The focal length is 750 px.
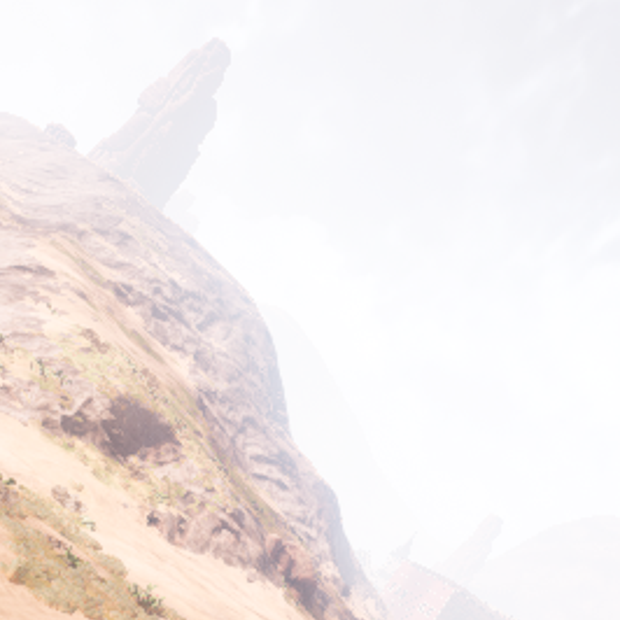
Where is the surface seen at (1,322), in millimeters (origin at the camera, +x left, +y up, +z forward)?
(15799, -934, 38429)

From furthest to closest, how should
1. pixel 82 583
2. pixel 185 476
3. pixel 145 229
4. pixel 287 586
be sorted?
pixel 145 229, pixel 287 586, pixel 185 476, pixel 82 583

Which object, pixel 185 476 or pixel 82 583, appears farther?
pixel 185 476

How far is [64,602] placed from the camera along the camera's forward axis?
44.7 feet

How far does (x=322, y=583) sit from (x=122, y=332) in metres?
24.8

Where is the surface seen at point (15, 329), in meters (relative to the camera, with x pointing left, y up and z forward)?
(14.85, -1.27, 37.77)

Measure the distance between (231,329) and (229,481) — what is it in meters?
33.6

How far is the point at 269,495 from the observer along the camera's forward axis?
203 ft

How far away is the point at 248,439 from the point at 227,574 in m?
30.0

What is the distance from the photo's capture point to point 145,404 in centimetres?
3947

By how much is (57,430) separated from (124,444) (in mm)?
4384

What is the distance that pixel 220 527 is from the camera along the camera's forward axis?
3773 cm

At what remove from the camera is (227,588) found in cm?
3265

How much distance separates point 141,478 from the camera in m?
33.5

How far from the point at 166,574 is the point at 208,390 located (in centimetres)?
3825

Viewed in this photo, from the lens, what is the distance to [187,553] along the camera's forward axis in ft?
109

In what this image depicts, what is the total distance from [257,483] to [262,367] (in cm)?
1974

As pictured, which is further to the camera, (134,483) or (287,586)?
(287,586)

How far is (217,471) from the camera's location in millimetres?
42503

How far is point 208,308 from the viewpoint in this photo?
76291mm

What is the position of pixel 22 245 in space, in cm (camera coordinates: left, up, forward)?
(1949, 389, 5174)

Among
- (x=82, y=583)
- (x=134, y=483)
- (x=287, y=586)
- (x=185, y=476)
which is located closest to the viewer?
(x=82, y=583)
